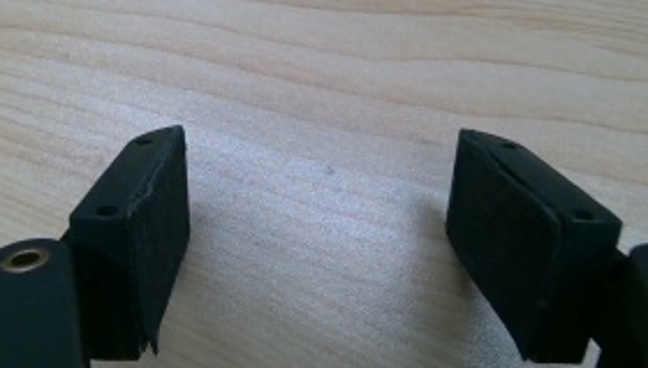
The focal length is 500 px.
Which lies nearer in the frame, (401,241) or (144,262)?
(144,262)

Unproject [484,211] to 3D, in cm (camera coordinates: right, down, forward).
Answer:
(2.5, 0.4, 8.3)

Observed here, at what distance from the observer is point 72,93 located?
0.117 m

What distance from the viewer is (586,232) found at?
6.6 centimetres

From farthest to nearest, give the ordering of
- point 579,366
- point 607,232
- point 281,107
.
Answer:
point 281,107 > point 579,366 > point 607,232

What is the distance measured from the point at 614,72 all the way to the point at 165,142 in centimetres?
11.4

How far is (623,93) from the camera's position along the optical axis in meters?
0.130

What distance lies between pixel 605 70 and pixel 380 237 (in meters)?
0.076

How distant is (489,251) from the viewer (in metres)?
0.082

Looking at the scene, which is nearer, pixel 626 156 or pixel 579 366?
pixel 579 366

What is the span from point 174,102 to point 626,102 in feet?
0.362

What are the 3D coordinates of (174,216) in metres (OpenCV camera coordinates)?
(-0.025, 0.005, 0.083)

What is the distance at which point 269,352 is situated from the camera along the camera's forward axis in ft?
0.315

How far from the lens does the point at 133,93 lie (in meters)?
0.118

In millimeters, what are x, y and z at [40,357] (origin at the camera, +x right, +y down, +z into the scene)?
(-29, 18, 50)

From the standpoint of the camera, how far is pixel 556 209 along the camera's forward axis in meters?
0.068

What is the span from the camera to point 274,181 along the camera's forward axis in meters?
0.111

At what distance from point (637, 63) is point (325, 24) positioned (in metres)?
0.081

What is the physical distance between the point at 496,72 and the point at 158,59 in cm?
8.6

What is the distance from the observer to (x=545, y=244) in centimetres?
6.9

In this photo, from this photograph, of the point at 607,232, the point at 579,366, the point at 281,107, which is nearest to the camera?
the point at 607,232

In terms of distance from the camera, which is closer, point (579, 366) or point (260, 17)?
point (579, 366)

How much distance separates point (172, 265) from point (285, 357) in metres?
0.029
